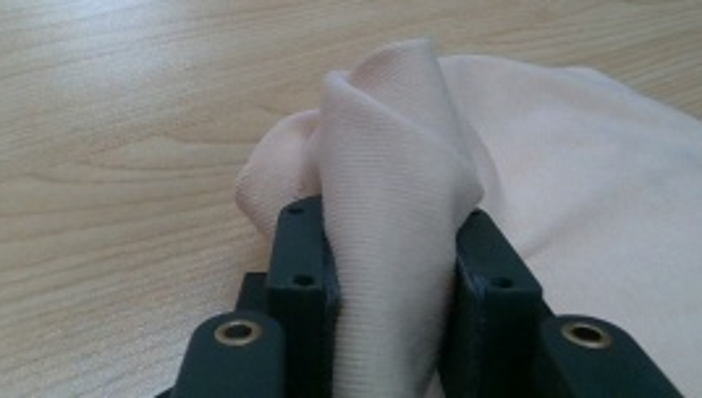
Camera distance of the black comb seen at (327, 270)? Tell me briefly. I can't answer that: there isn't a black comb in the photo.
